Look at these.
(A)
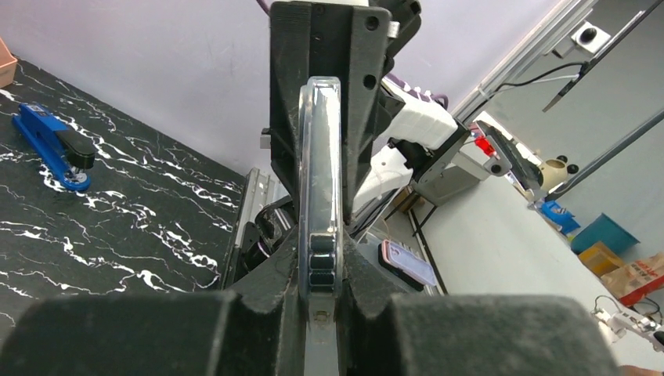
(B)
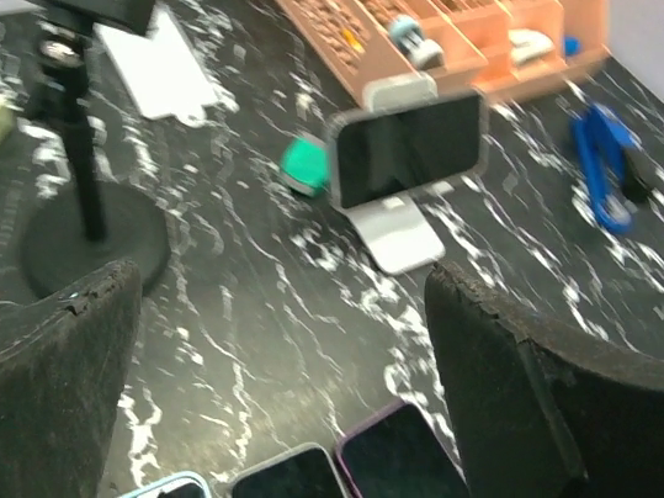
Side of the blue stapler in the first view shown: left.
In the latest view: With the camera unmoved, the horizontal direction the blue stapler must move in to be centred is left.
